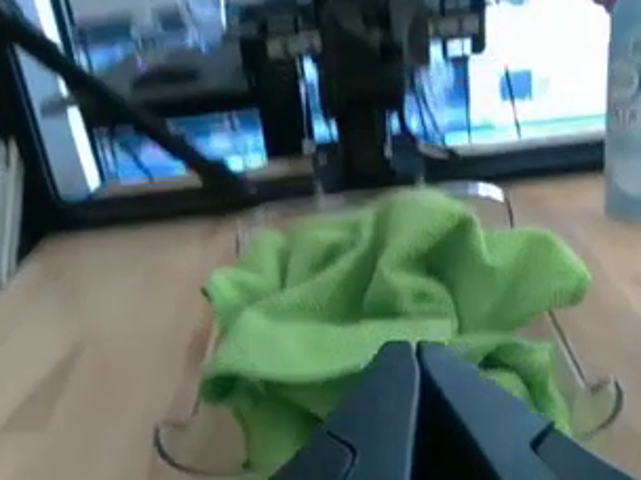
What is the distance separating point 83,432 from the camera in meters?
0.437

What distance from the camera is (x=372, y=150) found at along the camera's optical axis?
2.382 feet

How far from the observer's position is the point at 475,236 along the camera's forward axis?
34.6 centimetres

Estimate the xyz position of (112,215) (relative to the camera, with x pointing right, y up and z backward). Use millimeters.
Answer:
(-232, 27, -783)

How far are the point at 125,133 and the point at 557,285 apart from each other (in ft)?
1.795

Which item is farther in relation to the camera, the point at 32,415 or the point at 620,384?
the point at 32,415

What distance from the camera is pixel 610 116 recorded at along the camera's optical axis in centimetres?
59.2

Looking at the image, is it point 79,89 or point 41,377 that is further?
point 79,89

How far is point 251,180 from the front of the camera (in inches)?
31.13

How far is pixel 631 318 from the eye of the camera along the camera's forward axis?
46.7 cm

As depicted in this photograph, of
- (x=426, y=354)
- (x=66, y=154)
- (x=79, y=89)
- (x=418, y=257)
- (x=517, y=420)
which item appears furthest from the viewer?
(x=66, y=154)

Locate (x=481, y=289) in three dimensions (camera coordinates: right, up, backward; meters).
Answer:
(0.082, -0.025, -0.343)

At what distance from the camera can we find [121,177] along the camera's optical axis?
913 millimetres

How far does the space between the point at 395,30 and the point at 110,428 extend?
361 millimetres

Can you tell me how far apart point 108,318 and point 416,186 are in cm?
34.5

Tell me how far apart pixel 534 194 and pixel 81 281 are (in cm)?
46.2

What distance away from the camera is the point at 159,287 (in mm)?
623

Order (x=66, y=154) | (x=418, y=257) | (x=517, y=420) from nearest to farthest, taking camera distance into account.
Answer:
(x=517, y=420) < (x=418, y=257) < (x=66, y=154)

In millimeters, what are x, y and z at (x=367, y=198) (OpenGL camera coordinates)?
(52, 43, -727)

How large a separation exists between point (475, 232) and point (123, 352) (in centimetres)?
30.1

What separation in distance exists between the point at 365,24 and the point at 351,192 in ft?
0.703

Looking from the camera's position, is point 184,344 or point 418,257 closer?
point 418,257

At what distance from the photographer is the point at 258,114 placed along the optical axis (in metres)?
1.181
